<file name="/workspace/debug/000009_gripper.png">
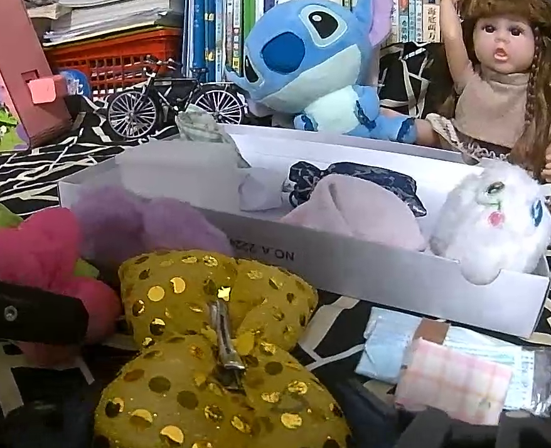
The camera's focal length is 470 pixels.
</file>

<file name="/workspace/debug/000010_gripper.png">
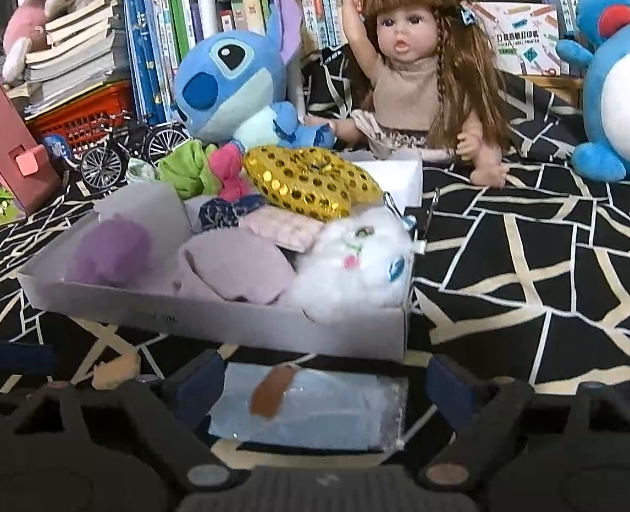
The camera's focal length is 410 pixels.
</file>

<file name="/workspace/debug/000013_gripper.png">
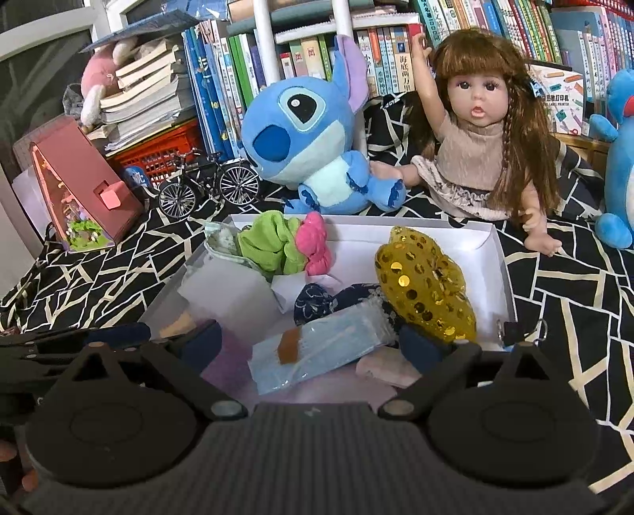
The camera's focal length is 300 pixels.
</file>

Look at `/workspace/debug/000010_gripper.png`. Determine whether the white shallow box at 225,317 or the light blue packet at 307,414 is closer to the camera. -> The light blue packet, I think.
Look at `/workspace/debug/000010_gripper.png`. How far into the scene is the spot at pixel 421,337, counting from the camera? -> Around 21.2 centimeters.
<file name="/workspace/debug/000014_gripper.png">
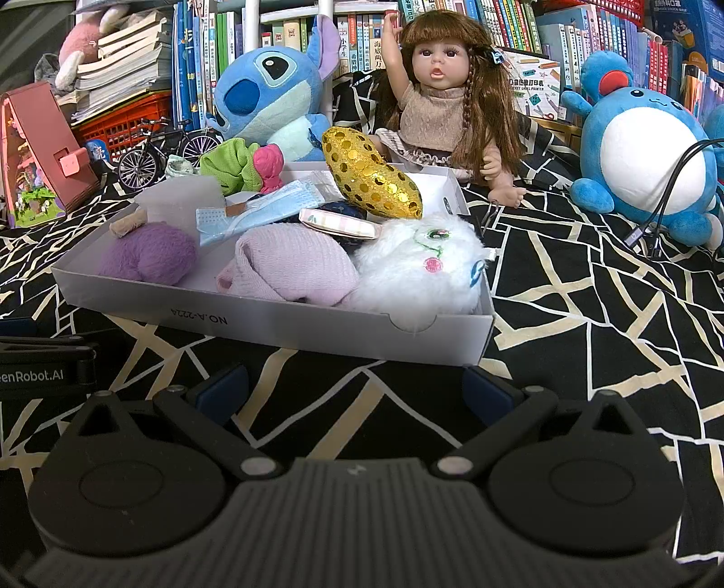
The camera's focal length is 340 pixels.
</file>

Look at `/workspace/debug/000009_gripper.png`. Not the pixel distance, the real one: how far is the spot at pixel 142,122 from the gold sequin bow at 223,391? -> It's about 52.5 centimeters.
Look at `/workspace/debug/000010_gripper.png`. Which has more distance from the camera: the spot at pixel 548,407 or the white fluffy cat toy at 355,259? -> The white fluffy cat toy at 355,259, I'd say.
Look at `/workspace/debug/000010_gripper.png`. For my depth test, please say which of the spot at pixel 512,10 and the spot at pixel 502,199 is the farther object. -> The spot at pixel 512,10 is the farther one.
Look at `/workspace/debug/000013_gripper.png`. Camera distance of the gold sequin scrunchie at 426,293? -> Around 15.2 centimeters.
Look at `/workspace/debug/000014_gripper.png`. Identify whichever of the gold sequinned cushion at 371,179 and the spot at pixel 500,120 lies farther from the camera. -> Farther: the spot at pixel 500,120
